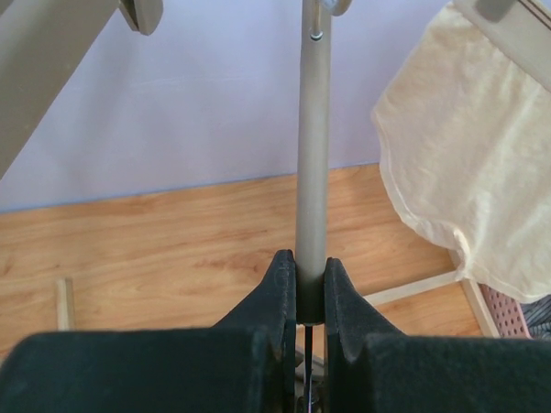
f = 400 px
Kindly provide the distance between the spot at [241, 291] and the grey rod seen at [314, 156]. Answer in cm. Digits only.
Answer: 48.5
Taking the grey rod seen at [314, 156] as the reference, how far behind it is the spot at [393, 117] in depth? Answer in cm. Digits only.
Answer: 23.1
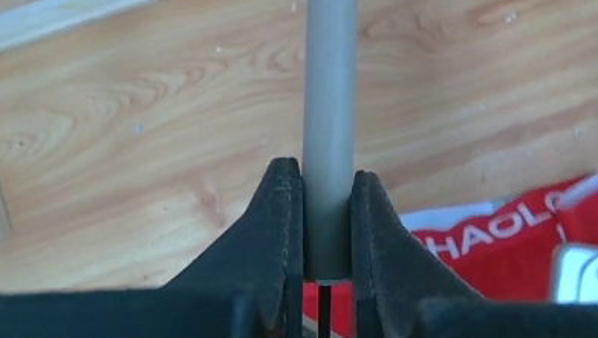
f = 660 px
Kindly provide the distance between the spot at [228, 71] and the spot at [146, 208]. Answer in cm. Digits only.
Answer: 11.7
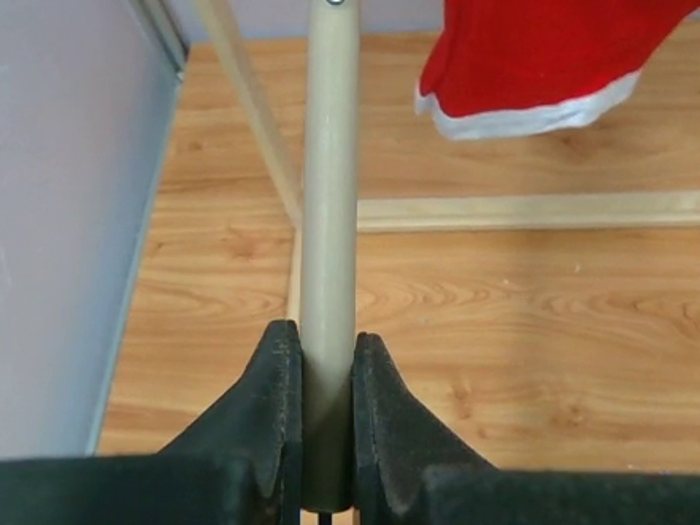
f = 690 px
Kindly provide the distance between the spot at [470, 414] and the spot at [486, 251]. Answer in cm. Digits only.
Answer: 15.4
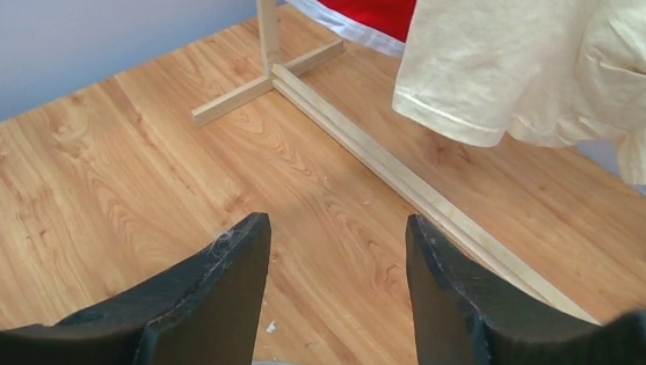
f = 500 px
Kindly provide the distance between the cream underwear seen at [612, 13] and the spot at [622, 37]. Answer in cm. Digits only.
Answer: 1.6
